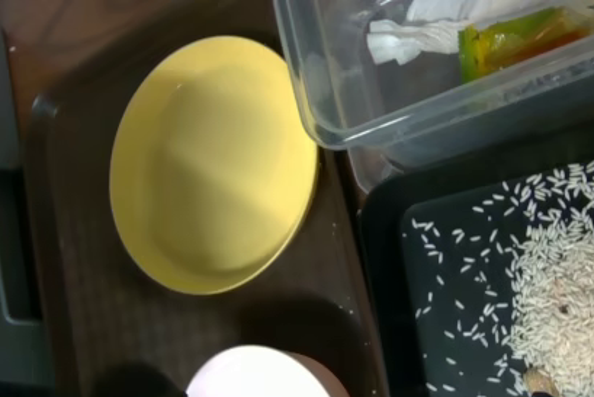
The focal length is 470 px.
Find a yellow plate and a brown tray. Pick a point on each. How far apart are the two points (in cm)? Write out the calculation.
Yellow plate: pixel (214, 151), depth ≈ 35.5 cm
Brown tray: pixel (119, 322), depth ≈ 38.9 cm
Gap in the image plane ≈ 16.0 cm
Depth gap = 38.9 - 35.5 = 3.4 cm
Straight-line distance = √(gap in the image plane² + depth gap²) = √(16.0² + 3.4²) = 16.4 cm
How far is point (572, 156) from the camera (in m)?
0.256
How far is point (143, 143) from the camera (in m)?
0.376
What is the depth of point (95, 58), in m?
0.408
